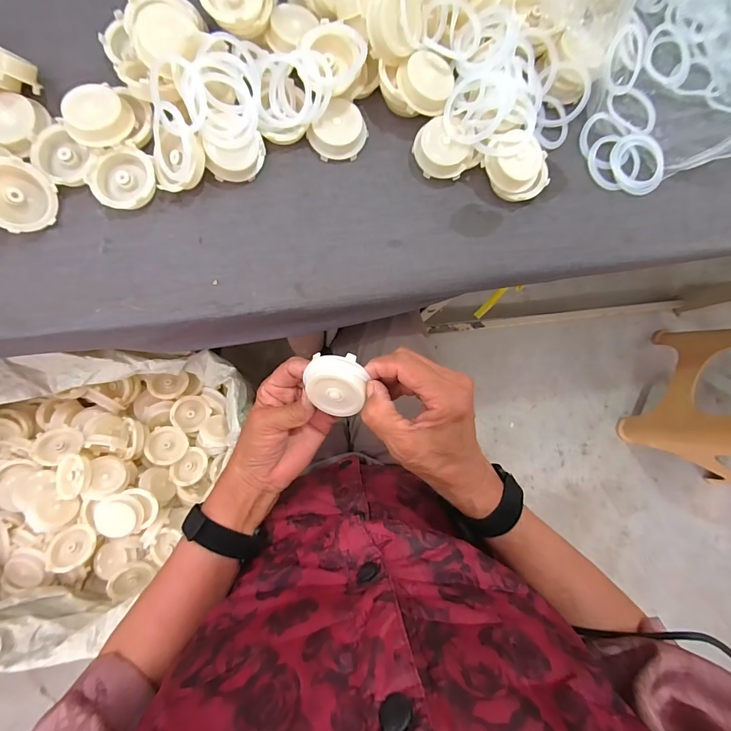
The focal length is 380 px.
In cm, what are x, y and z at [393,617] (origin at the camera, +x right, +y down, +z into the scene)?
(1.6, 14.1, 21.3)

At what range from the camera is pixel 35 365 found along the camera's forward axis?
0.500 metres

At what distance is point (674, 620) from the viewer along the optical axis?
1.083 meters

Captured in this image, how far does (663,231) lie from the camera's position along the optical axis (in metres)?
0.408

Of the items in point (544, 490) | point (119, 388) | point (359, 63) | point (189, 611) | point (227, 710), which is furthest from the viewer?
point (544, 490)

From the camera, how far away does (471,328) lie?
3.502ft

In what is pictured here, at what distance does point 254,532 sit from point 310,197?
1.068 ft

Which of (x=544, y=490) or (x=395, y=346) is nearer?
(x=395, y=346)

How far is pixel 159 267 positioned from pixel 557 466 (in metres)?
1.128

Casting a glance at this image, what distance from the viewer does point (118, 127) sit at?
1.140ft

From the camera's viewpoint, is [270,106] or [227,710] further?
[270,106]

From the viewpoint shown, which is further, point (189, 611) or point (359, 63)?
point (359, 63)

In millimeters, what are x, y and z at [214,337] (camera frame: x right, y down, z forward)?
(-155, -29, 393)

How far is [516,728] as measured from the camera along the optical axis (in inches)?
6.62

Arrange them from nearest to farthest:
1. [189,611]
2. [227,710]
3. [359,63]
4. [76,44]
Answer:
[227,710]
[189,611]
[359,63]
[76,44]

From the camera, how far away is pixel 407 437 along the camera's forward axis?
0.916ft

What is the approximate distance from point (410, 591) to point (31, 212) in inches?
17.76

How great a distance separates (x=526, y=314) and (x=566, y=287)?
14.1 cm

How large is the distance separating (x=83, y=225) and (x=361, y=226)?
0.263 meters

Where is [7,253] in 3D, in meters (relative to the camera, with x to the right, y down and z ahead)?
(-0.333, -0.104, 0.353)

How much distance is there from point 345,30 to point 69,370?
50.6 cm

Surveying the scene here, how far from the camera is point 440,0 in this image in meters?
0.348

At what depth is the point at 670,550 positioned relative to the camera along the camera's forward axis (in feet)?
3.624
